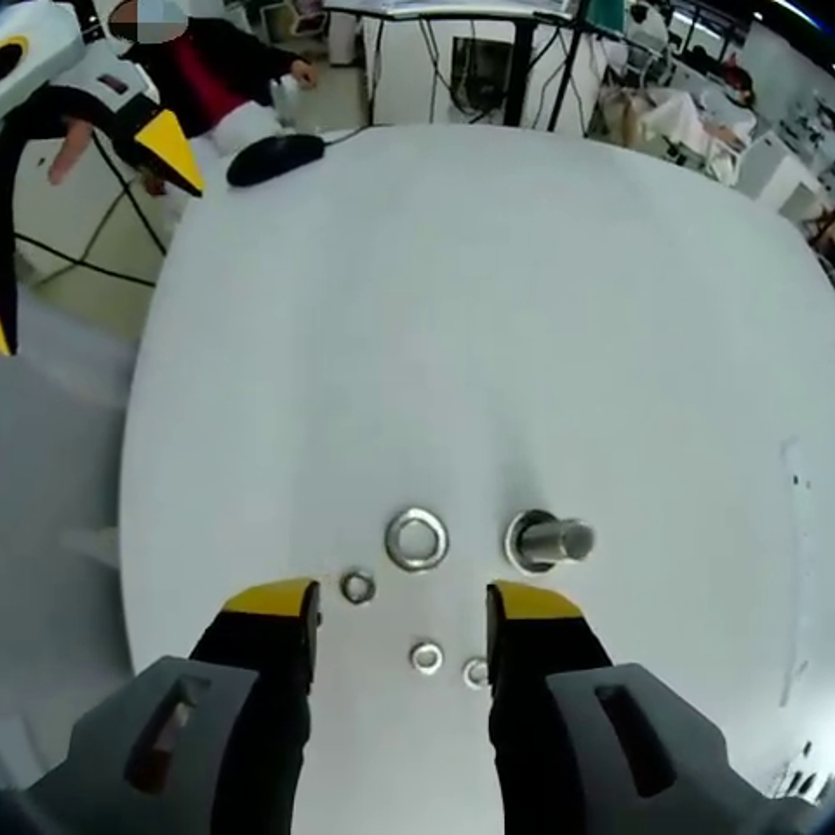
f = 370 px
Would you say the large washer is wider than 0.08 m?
no
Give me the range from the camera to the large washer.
0.197 m
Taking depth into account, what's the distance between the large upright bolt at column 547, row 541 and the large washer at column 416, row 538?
0.075 m
